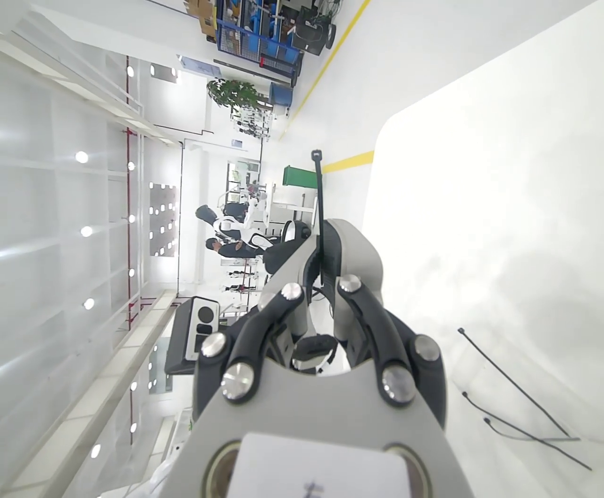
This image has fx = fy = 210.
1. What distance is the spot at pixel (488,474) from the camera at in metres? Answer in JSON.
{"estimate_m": 0.21}
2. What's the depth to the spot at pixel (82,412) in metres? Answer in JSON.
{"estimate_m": 3.58}
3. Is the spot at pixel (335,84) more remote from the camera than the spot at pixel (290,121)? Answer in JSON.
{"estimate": false}
